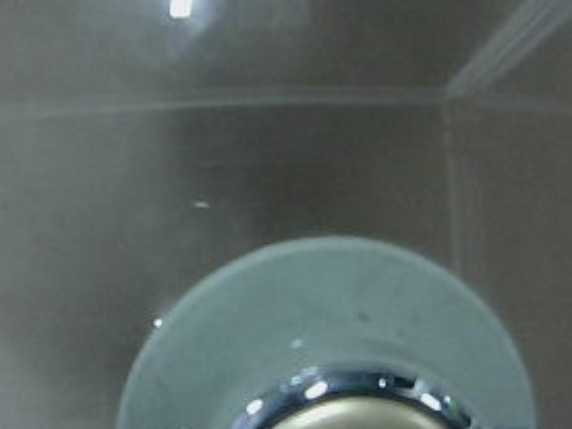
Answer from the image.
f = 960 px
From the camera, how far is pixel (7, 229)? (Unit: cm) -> The camera is 28.1 cm from pixel (7, 229).
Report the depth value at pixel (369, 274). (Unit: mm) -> I'd say 162 mm.
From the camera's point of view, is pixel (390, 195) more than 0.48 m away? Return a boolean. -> false
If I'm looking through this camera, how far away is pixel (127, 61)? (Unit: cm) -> Roughly 26.7 cm.
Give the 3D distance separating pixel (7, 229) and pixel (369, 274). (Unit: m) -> Just about 0.153 m.
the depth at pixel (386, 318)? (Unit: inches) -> Approximately 6.3 in.
